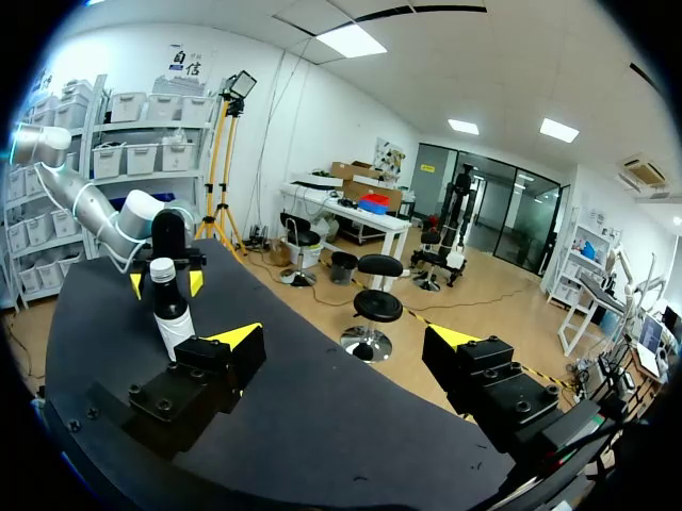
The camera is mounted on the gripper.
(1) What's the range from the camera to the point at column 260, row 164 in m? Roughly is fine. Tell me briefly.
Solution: 2.4 m.
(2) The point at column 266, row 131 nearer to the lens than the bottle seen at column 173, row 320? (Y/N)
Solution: N.
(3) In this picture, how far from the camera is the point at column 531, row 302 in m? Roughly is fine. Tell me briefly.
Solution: Roughly 2.6 m.
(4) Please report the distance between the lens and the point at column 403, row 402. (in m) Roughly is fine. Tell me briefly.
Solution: Roughly 0.3 m.
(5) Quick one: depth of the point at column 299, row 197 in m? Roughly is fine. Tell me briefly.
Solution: Roughly 2.3 m from the viewpoint.
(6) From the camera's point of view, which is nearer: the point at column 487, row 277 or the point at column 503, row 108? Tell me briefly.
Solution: Should be the point at column 503, row 108.
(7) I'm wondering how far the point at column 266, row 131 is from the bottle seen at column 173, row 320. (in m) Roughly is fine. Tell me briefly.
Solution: 2.7 m
